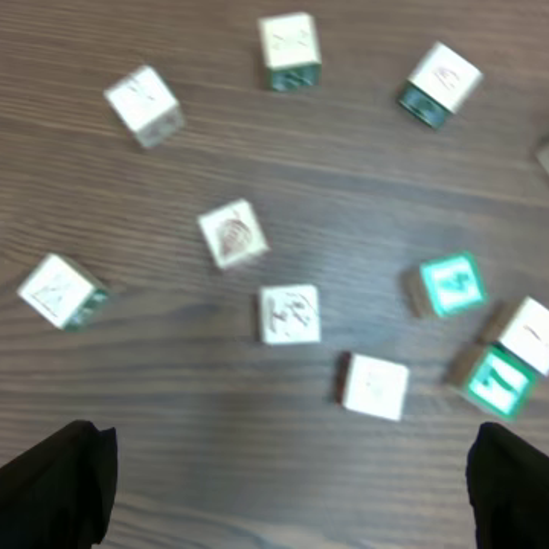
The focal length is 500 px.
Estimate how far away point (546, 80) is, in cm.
31.6
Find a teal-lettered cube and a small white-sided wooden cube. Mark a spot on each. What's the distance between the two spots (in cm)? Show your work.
Teal-lettered cube: at (494, 380), depth ≈ 26.5 cm
Small white-sided wooden cube: at (142, 99), depth ≈ 28.1 cm
Difference across the image ≈ 24.8 cm
Depth difference = 28.1 - 26.5 = 1.6 cm
Distance = √(difference across the image² + depth difference²) = √(24.8² + 1.6²) = 24.9 cm
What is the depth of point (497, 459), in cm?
8.2
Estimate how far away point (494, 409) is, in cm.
26.4
